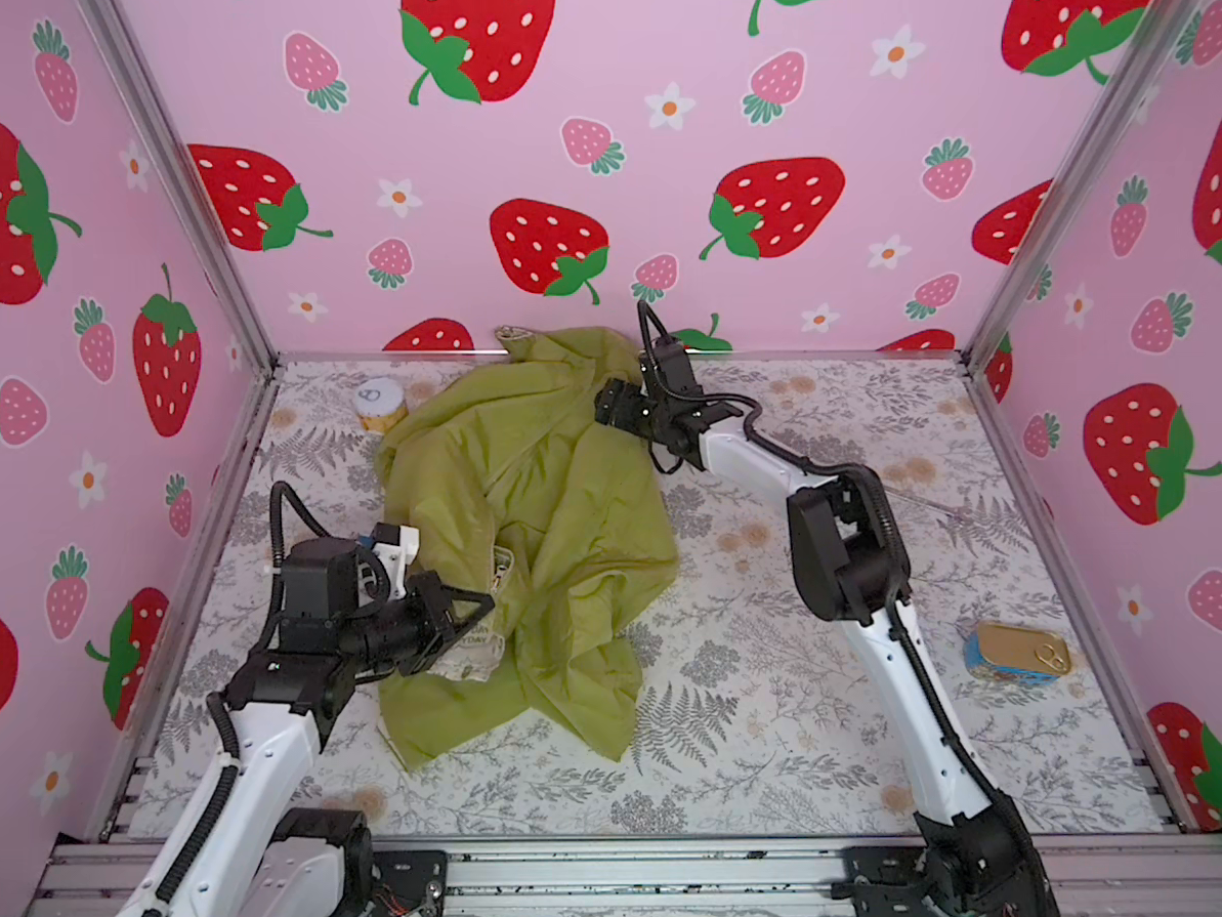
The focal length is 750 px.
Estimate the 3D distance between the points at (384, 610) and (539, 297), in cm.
62.0
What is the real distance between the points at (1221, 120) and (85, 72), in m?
1.239
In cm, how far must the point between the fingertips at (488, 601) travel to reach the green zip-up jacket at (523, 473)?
27.8
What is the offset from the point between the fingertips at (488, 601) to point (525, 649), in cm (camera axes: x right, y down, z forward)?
3.5, 7.3, 7.7
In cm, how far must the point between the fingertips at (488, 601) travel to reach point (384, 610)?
12.8
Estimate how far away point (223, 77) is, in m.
0.916
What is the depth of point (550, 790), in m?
0.822
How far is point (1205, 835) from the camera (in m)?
0.831
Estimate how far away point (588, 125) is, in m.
0.977
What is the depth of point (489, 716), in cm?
84.3
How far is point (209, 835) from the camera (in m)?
0.471
